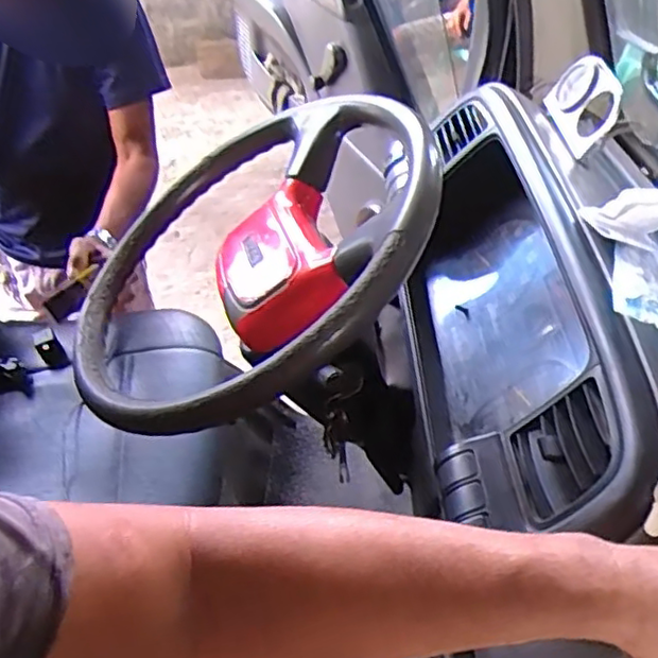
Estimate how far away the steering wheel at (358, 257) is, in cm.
67.9
